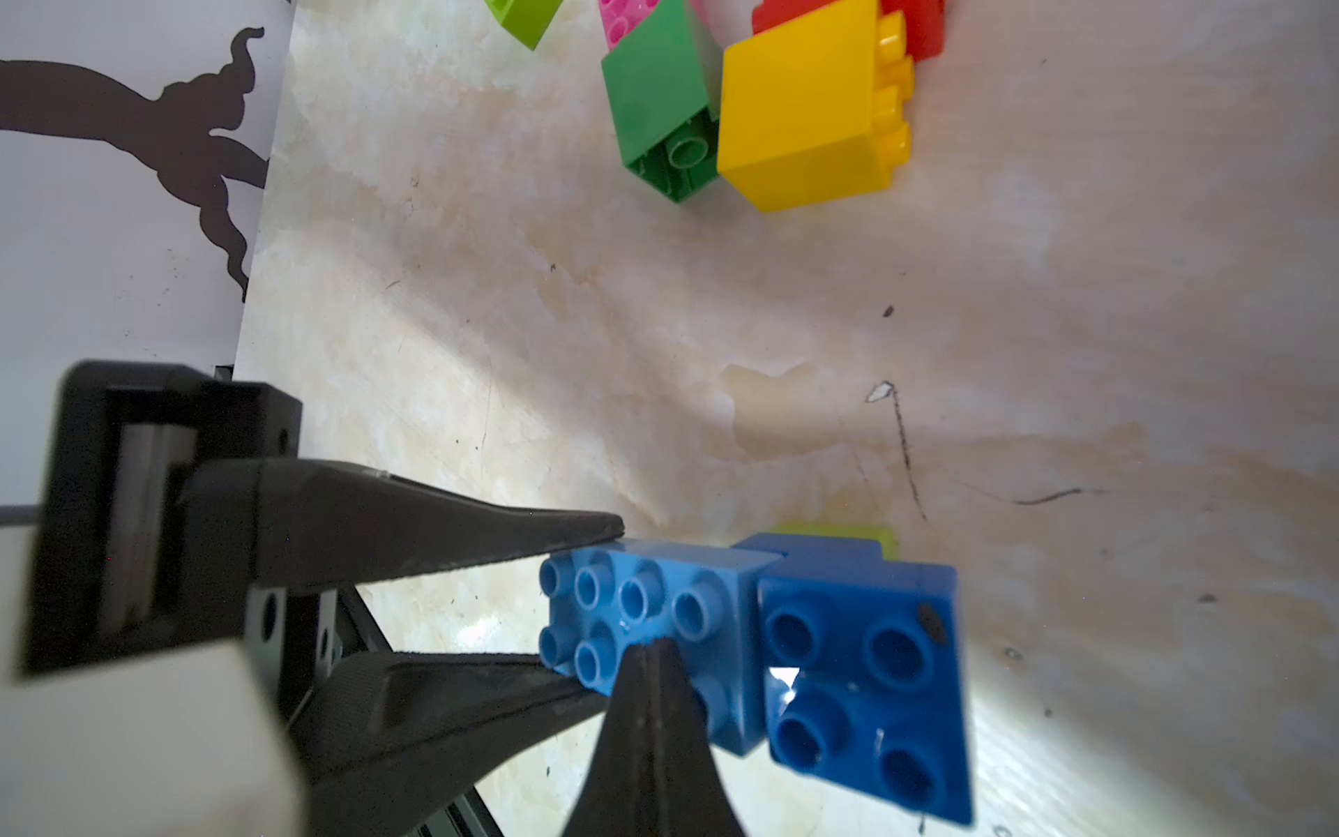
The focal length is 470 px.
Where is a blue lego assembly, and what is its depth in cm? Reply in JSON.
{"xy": [867, 722], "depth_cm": 7.5}
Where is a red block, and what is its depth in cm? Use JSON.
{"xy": [923, 42], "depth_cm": 12.3}
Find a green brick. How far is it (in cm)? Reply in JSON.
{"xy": [662, 68], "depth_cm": 14.2}
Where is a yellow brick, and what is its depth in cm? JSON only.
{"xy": [820, 79], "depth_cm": 11.4}
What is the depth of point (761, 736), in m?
0.09
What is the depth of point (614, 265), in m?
0.19
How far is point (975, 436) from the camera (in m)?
0.12
